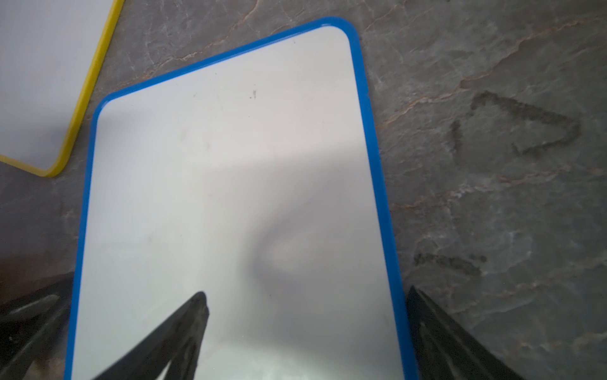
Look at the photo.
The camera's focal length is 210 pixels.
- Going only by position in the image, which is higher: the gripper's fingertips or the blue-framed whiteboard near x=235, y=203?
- In the image, the blue-framed whiteboard near x=235, y=203 appears higher than the gripper's fingertips.
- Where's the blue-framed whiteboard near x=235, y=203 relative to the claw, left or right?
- Left, as far as I can tell.
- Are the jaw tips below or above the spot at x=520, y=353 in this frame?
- The jaw tips appear above the spot at x=520, y=353 in the frame.
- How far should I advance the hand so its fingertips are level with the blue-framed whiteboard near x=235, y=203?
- Approx. 48 millimeters.
